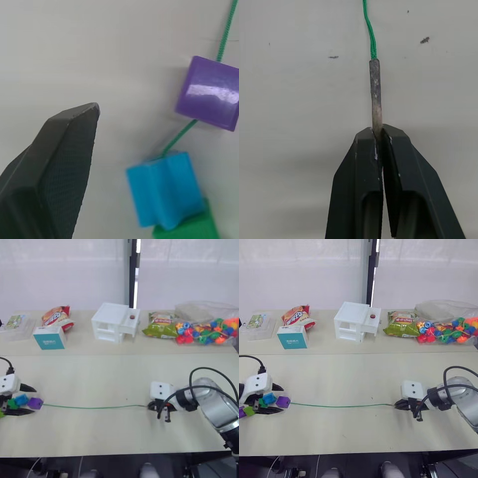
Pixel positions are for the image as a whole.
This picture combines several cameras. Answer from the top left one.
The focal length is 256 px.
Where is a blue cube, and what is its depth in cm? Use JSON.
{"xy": [164, 187], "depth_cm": 12.7}
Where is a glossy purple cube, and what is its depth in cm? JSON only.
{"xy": [214, 91], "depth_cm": 12.0}
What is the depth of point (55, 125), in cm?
7.3
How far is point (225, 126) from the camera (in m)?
0.117
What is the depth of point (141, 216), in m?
0.129
